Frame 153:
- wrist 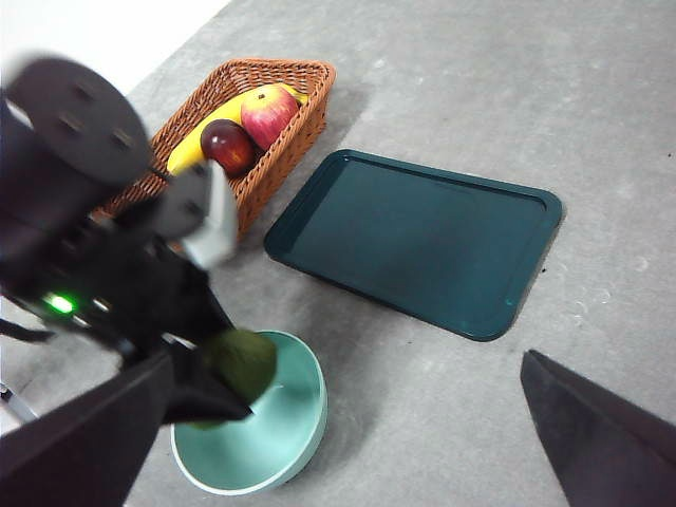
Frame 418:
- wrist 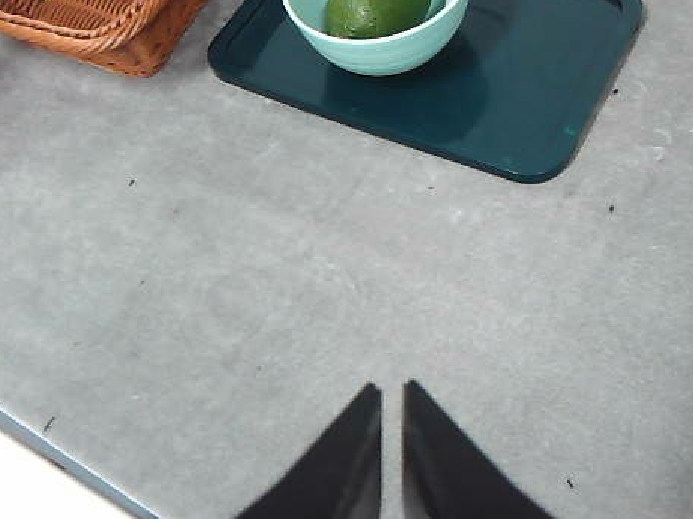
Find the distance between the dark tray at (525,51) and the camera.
42.9 cm
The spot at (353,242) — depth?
39.5 cm
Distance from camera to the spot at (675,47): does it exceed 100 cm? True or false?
false
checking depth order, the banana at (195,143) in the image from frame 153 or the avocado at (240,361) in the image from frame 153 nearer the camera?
the avocado
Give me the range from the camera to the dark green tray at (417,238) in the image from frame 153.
45.8 cm
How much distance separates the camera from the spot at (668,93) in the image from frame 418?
39.6 cm
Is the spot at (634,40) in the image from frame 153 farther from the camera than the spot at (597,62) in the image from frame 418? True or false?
true
